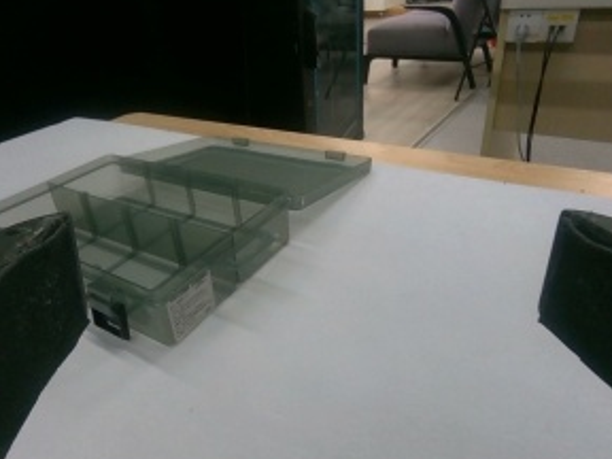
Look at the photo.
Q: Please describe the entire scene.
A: An open, translucent grey-green plastic box with divided compartments rests on a white tabletop, between two dark gripper fingers at the edges of the view. Behind the table, a grey cushioned chair stands on a light floor, and cables run from a wall outlet on the right.
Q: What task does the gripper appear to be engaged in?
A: The gripper appears to be approaching or working near an open compartment box on a table.
Q: From this vantage point, how far off is the point at column 457, row 103 in centimetres? A rough figure will do. Answer in a sentence.
A: From the lens, the point at column 457, row 103 is about 297 centimeters away.
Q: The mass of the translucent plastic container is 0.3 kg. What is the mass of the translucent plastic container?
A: 0.3 kg
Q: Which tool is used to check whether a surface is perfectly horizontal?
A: A spirit level
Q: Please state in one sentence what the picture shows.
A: The picture shows a translucent plastic organiser with its lid open on a white table, viewed from between two black gripper fingers.
